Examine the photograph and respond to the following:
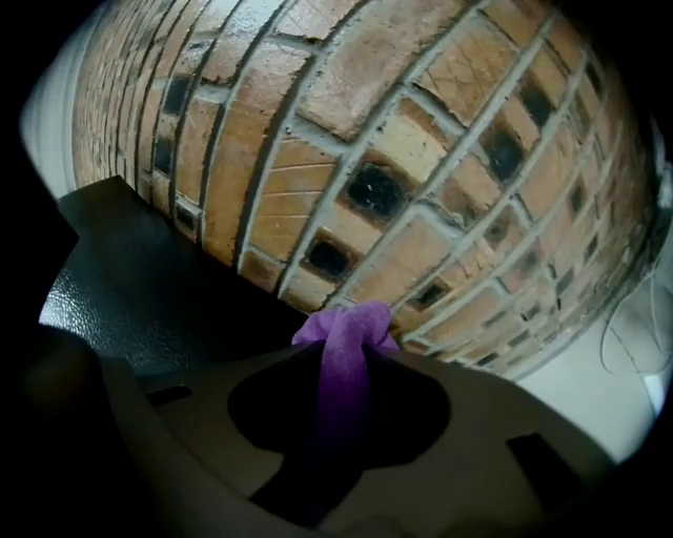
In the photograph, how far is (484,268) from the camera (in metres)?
0.127

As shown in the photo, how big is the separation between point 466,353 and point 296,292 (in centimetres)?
30.0

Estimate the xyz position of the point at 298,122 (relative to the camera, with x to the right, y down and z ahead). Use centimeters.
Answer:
(-2.9, -10.3, 9.0)

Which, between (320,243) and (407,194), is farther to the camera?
(320,243)

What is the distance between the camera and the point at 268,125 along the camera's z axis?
93 millimetres

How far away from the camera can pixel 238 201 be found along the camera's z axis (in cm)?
13.0

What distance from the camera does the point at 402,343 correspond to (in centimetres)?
21.0

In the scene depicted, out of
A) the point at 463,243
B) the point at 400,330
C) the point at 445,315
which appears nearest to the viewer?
the point at 463,243

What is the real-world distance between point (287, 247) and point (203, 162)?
124 millimetres

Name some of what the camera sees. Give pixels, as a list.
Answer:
- cloth [346, 352]

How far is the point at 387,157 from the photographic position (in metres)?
0.097

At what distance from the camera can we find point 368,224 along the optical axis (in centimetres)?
12.6

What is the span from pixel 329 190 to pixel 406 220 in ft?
0.214

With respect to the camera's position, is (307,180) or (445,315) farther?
(445,315)

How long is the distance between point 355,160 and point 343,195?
28 mm

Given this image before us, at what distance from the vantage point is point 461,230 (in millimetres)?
114

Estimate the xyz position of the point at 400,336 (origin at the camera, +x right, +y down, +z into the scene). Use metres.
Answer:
(0.087, 0.101, 0.201)

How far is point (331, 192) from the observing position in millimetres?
117
